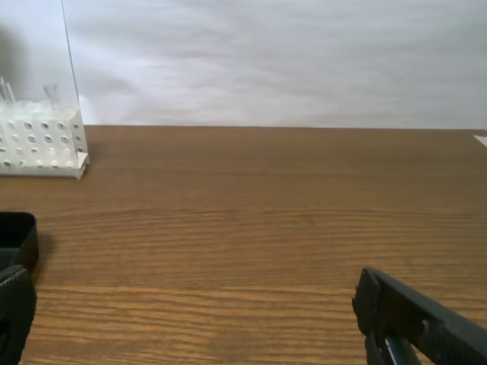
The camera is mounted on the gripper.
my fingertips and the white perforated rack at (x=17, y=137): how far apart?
About 0.426 metres from the white perforated rack at (x=17, y=137).
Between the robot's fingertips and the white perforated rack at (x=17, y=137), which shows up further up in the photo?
The white perforated rack at (x=17, y=137) is further up in the photo.
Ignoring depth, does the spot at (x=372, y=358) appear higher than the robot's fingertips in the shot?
No.
